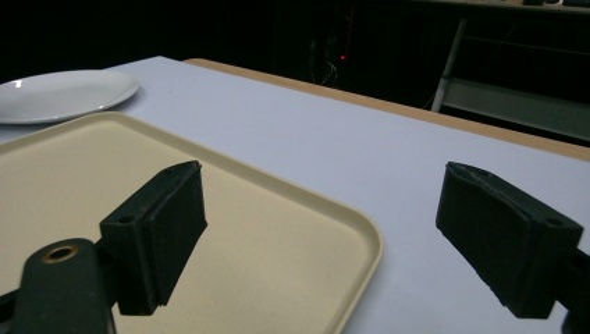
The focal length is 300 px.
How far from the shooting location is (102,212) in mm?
243

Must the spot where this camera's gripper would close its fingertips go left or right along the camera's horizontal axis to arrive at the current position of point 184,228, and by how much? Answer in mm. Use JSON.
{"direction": "left", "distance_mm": 39}

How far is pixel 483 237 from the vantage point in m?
0.081

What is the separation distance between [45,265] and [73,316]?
0.019 meters

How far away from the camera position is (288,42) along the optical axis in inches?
58.34

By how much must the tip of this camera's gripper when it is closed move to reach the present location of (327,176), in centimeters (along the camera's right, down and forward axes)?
(2.4, 0.3, 18.4)

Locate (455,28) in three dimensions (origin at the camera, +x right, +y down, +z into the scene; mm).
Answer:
(760, -652, 1415)

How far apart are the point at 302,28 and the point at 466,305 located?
1.467m

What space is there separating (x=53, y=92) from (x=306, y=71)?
1.249 meters

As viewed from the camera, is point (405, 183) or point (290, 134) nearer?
point (405, 183)

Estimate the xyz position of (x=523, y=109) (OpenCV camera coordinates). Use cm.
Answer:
(105.8, -26.6, 138.5)

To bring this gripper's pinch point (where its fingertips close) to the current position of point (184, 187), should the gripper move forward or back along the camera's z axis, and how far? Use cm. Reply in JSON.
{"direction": "back", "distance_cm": 2.9}

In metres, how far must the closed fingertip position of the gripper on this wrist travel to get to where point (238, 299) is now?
0.111

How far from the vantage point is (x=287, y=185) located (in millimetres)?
257

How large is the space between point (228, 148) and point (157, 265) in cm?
27.4

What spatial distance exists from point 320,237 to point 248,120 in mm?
219

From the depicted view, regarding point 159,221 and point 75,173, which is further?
point 75,173

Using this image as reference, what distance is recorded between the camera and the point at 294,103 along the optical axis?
44.4cm

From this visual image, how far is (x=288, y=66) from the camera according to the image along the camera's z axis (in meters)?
1.541

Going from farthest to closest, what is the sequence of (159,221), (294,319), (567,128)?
1. (567,128)
2. (294,319)
3. (159,221)

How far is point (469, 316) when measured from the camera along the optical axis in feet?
0.592

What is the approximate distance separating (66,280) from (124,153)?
0.981ft

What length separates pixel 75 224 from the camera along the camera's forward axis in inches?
9.11

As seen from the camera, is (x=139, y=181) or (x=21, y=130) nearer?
(x=139, y=181)

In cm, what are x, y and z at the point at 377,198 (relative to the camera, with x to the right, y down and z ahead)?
(7.4, 2.8, 27.0)

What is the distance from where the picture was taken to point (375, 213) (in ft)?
0.830

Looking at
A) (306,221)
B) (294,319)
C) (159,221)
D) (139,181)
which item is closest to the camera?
(159,221)
